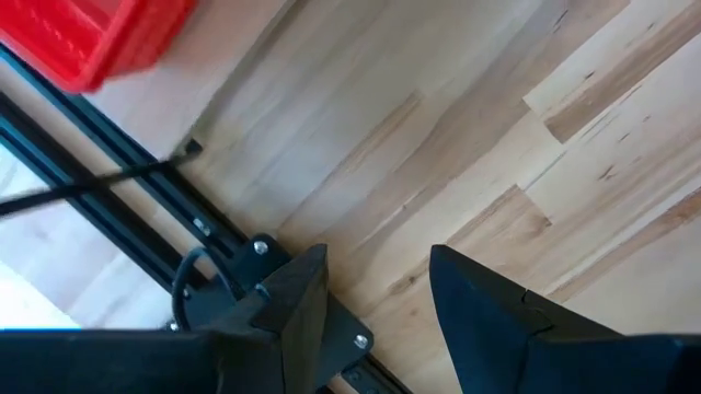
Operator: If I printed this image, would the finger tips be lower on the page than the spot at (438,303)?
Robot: no
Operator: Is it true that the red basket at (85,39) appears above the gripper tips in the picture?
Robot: yes
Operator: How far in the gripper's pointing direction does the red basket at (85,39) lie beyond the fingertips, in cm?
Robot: 10.6
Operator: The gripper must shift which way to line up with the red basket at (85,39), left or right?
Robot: left
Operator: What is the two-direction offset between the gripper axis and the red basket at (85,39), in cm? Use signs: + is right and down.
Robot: -15.2, -7.2
